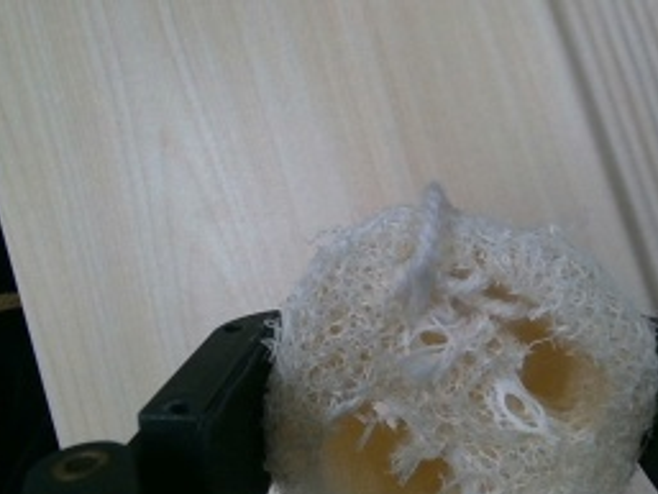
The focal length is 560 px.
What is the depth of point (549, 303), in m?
0.07
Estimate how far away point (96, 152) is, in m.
0.20
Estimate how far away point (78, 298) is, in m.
0.20
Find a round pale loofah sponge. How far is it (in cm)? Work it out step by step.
Position in the image: (464, 374)
Edge pixels: (277, 335), (634, 470)
Span in the image = √((634 − 277)² + (470 − 335)²) = 382 px
True span ≈ 5.2 cm
Depth = focal length × true span ÷ span in the image = 560 × 5.2 ÷ 382 = 7.6 cm
